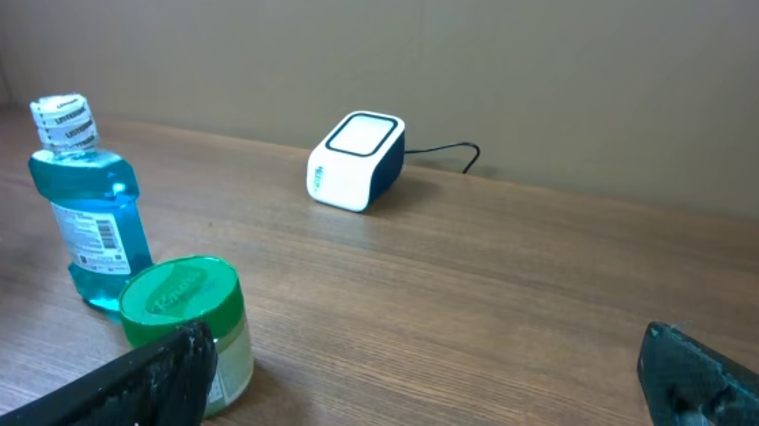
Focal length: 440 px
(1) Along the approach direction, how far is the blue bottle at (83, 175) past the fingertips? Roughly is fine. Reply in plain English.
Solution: About 0.20 m.
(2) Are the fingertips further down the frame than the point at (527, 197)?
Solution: Yes.
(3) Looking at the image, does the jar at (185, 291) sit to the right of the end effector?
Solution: no
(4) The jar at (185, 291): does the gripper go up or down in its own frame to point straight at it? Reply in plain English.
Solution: In the end effector's frame, pointing straight at the jar at (185, 291) requires the gripper to move down.
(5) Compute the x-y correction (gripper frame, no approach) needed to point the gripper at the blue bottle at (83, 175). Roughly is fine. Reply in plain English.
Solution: Move 0.24 m to the left and 0.05 m down.
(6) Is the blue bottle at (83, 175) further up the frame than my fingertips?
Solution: Yes.
